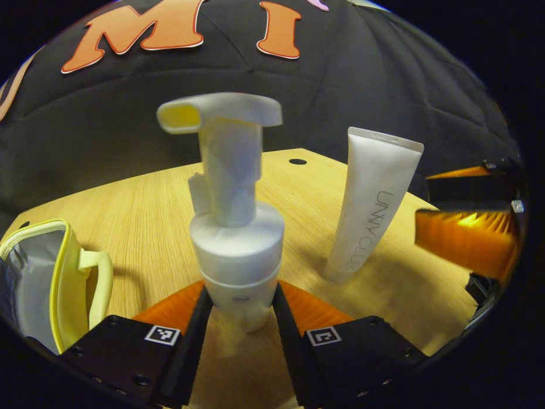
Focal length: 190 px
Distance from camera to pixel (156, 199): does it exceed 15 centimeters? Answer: yes
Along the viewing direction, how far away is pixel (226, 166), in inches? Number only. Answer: 2.6
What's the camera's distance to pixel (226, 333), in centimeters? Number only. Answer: 13.6
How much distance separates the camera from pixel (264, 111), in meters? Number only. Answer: 0.060
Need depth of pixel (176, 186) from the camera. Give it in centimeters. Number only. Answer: 40.0
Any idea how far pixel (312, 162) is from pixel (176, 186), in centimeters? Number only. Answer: 42.4
